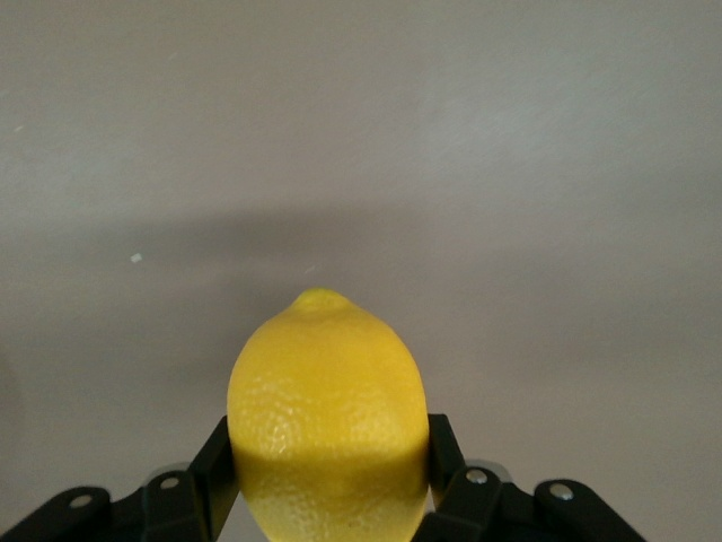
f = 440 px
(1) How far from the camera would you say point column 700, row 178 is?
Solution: 0.267 metres
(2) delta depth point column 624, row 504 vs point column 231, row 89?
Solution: 0.051 metres
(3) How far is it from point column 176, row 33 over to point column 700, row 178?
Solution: 0.332 metres
